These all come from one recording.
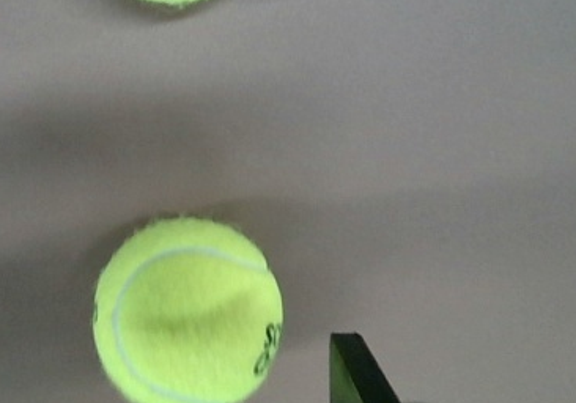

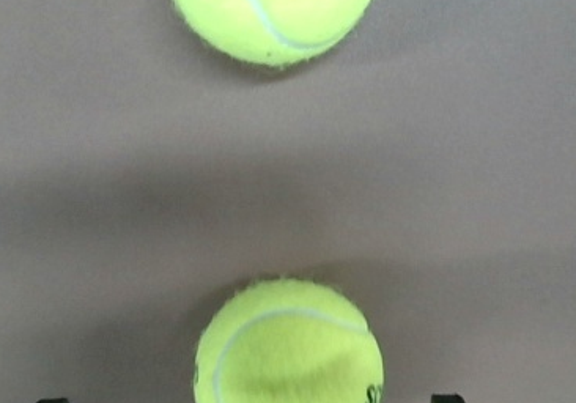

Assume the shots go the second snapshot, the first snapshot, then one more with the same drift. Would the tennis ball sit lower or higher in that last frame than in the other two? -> Higher.
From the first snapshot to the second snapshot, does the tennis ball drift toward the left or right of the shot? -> Right.
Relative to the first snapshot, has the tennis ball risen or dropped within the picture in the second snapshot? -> Dropped.
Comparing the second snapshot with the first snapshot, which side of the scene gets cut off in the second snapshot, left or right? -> Right.
